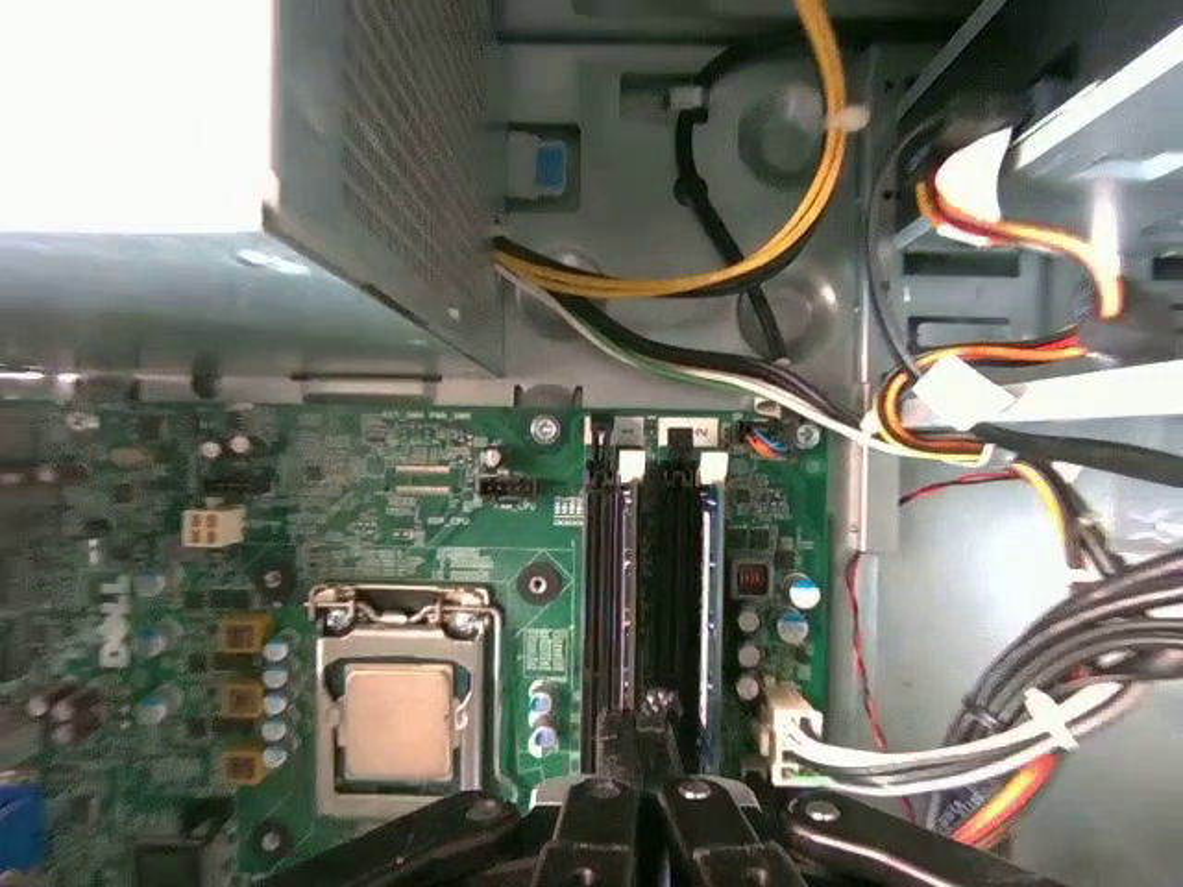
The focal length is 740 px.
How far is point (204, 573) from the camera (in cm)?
20.8
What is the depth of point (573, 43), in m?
0.215
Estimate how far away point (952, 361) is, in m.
0.131
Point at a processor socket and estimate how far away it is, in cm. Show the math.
Pixel: (400, 712)
Edge pixels: (397, 664), (397, 782)
Span in pixels = 782 - 664 = 118 px
Real span ≈ 3.3 cm
Depth = focal length × real span / span in pixels = 740 × 3.3 / 118 = 20.7 cm
